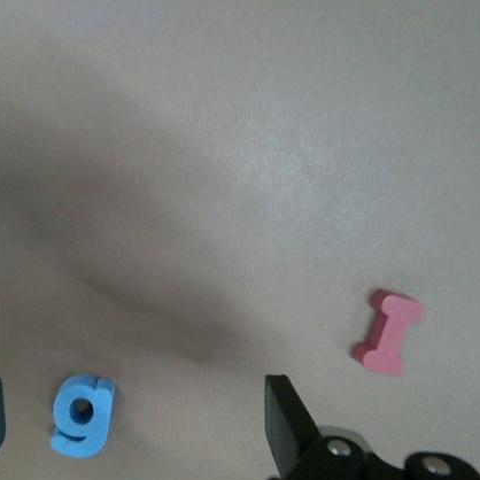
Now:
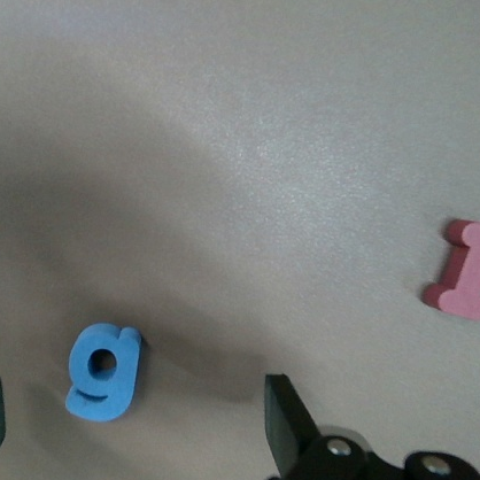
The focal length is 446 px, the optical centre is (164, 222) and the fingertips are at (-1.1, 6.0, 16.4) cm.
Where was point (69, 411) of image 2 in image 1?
[53, 448]
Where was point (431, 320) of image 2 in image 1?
[357, 374]
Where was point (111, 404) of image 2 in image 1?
[89, 444]
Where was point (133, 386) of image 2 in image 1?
[107, 429]
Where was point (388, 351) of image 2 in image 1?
[323, 398]
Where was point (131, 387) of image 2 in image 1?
[105, 430]
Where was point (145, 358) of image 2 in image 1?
[118, 403]
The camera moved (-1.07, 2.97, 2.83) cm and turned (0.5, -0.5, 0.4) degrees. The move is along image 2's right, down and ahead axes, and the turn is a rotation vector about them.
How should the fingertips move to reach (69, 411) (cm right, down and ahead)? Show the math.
Same point in image 1: (53, 448)
Lens distortion: small
With the camera's turn undone = (53, 448) rotated by (-0.5, 0.5, -0.4) degrees = (58, 453)
Disparity in y = 453 - 411 = 42 px
Pixels from centre = 453 - 222 = 231 px
Depth = (focal length * move down - pixels from centre * move ahead) / disparity = (446 * 2.97 - 231 * 2.83) / 42 = (1324.62 - 653.73) / 42 = 670.89 / 42 = 16.0 cm
Right of the camera = (x - centre x) * depth / focal length = (69 - 164) * 16.0 / 446 = -3.4 cm
Down from the camera = (y - centre y) * depth / focal length = (411 - 222) * 16.0 / 446 = 6.8 cm
From the fingertips = (right, down, depth) - fingertips = (-3.4, 6.8, 16.0) - (-1.1, 6.0, 16.4) = (-2.3, 0.8, -0.4) cm
Would closing now pinch that exact spot? maybe
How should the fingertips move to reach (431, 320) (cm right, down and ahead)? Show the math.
Same point in image 1: (357, 374)
Lens distortion: small
With the camera's turn undone = (357, 374) rotated by (-0.5, 0.5, -0.4) degrees = (363, 378)
Disparity in x = 363 - 431 = -68 px
Pixels from centre = 363 - 164 = 199 px
Depth = (focal length * move right - pixels from centre * move ahead) / disparity = (446 * (-1.07) - 199 * 2.83) / (-68) = (-477.22 - 563.17) / (-68) = -1040.39 / (-68) = 15.3 cm
Right of the camera = (x - centre x) * depth / focal length = (431 - 164) * 15.3 / 446 = 9.2 cm
Down from the camera = (y - centre y) * depth / focal length = (320 - 222) * 15.3 / 446 = 3.4 cm
From the fingertips = (right, down, depth) - fingertips = (9.2, 3.4, 15.3) - (-1.1, 6.0, 16.4) = (10.3, -2.6, -1.1) cm
Would closing now pinch that exact spot? no
